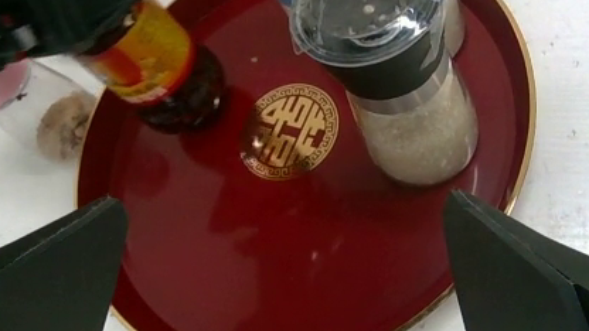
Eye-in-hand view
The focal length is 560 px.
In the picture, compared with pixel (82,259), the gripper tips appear higher.
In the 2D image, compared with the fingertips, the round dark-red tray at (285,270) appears lower.
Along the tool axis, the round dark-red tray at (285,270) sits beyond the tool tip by 65 mm.
